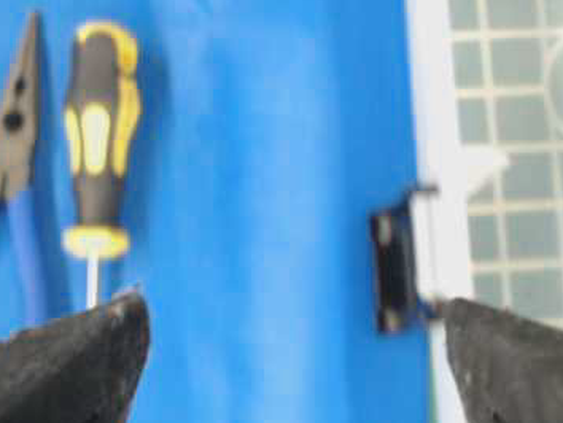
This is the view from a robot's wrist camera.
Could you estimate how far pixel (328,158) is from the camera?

The camera is 40.0cm from pixel (328,158).

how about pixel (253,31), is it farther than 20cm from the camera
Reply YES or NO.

YES

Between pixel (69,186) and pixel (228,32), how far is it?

Best guess: 8.6cm.

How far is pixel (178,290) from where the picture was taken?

Around 39.2cm.

